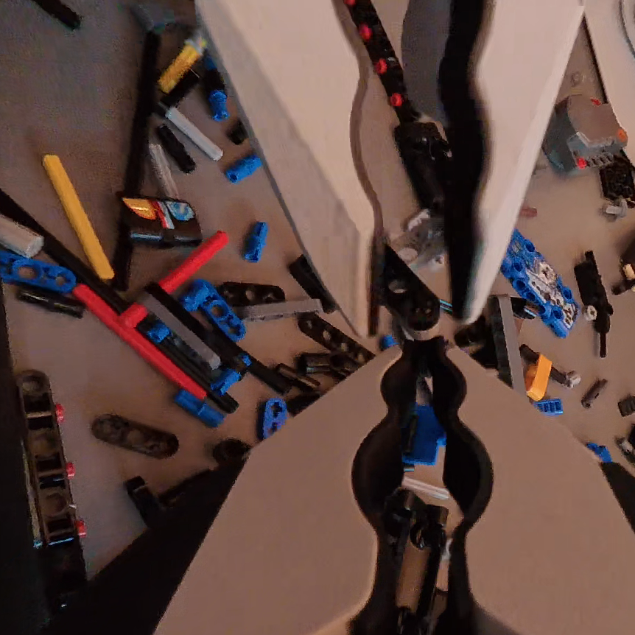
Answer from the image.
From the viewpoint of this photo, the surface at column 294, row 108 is 11 centimetres away.
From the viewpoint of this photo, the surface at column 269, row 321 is 22 centimetres away.
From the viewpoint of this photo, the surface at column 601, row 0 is 41 centimetres away.
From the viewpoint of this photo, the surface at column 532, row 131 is 12 centimetres away.
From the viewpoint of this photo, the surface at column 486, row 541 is 7 centimetres away.
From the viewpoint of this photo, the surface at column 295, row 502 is 8 centimetres away.
